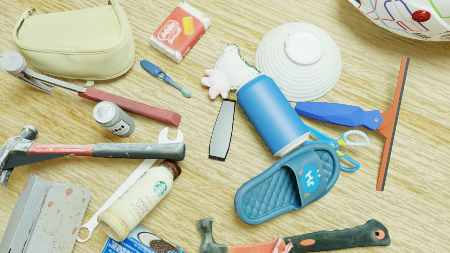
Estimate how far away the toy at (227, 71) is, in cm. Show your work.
Endpoints: (209, 97), (248, 64)
Actual size: about 10.2 cm
Size in pixels = sqrt((248 - 209)^2 + (97 - 64)^2) = 51 px
Focal length: about 320 px
Depth = focal length * actual size / size in pixels = 320 * 10.2 / 51 = 64.0 cm
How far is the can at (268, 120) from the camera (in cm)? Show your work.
Endpoints: (248, 81), (295, 148)
Actual size: about 15.1 cm
Size in pixels = sqrt((295 - 248)^2 + (148 - 81)^2) = 82 px
Depth = focal length * actual size / size in pixels = 320 * 15.1 / 82 = 58.9 cm
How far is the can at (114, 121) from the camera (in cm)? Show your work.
Endpoints: (95, 105), (132, 132)
Actual size: about 8.3 cm
Size in pixels = sqrt((132 - 95)^2 + (132 - 105)^2) = 46 px
Depth = focal length * actual size / size in pixels = 320 * 8.3 / 46 = 57.7 cm
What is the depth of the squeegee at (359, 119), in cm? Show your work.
Endpoints: (404, 56), (377, 190)
Actual size: about 25.5 cm
Size in pixels = sqrt((404 - 377)^2 + (190 - 56)^2) = 137 px
Depth = focal length * actual size / size in pixels = 320 * 25.5 / 137 = 59.6 cm
